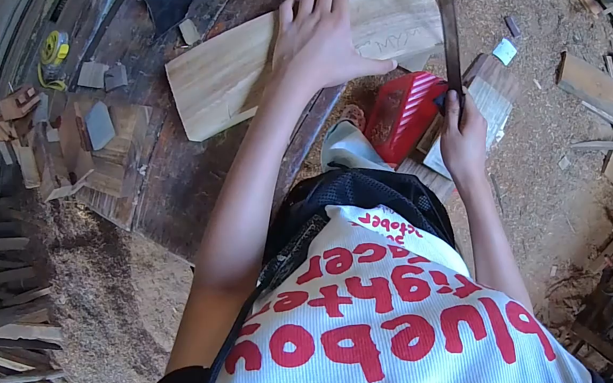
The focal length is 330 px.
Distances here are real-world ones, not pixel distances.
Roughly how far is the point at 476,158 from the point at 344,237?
0.651 ft

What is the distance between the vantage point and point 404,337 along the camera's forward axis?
0.16 m

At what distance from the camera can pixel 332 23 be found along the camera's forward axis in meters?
0.29

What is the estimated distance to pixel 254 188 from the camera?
29.0 cm

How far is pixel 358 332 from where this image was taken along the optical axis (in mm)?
171

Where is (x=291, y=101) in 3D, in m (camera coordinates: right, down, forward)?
(-0.015, -0.082, 0.293)

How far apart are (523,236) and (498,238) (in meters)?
1.15

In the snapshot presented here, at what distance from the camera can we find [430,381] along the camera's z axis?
144 millimetres

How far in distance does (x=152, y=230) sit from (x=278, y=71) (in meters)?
0.26

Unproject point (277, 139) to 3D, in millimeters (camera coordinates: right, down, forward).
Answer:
(-27, -47, 292)

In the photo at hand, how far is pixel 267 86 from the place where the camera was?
30.4 centimetres

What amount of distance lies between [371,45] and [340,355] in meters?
0.30

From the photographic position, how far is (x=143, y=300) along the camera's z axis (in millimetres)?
1354

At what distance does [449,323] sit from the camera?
0.547 ft

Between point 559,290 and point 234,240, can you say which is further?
point 559,290

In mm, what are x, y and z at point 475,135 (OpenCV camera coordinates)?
(189, -70, 338)

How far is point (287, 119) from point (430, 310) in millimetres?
202

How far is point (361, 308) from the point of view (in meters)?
0.19

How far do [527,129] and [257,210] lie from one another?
1.35 meters
